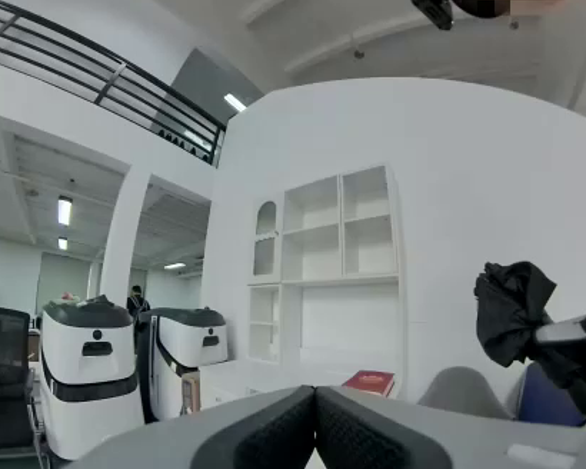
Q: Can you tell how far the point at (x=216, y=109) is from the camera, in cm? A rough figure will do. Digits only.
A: 453
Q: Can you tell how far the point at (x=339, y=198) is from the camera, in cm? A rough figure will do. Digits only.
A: 127
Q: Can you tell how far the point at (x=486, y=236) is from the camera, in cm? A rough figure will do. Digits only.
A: 95
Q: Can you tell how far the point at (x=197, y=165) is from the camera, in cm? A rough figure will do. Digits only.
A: 255
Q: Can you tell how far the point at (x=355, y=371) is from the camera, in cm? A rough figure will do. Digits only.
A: 100
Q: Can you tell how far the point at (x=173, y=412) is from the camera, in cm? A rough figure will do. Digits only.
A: 107
